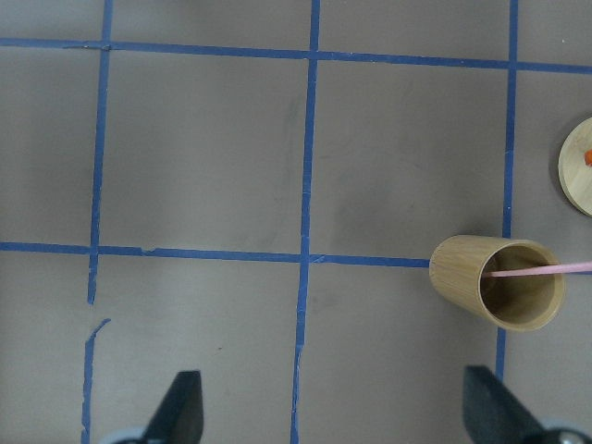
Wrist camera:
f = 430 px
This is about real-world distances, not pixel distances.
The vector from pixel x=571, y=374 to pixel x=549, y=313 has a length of 193 millimetres.
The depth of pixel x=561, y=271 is 372 millimetres.
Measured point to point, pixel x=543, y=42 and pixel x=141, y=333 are 585 millimetres apart.
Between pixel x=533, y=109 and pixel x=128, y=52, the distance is 481 millimetres.
